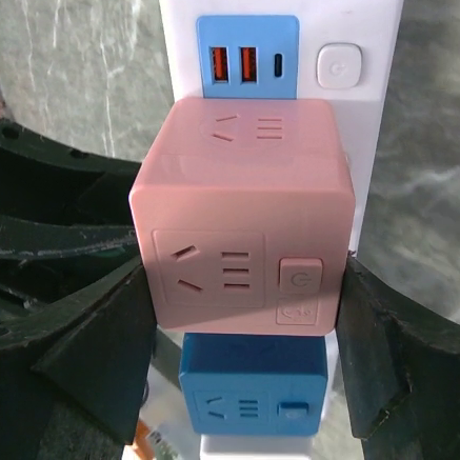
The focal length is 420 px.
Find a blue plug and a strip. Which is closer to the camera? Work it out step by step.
Blue plug: pixel (252, 397), depth ≈ 16.4 cm
Strip: pixel (371, 18), depth ≈ 13.1 cm
Compare the depths: 13.1 < 16.4
Closer: strip
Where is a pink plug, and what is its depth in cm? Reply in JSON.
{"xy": [243, 228], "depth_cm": 11.6}
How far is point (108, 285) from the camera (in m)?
0.106
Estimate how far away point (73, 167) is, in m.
0.205
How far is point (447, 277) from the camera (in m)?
0.200
